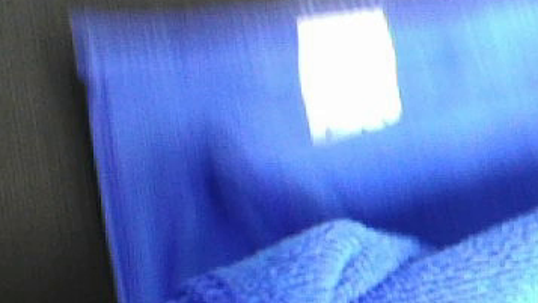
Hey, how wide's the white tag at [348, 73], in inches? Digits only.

1.0

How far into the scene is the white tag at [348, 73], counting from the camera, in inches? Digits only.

7.5

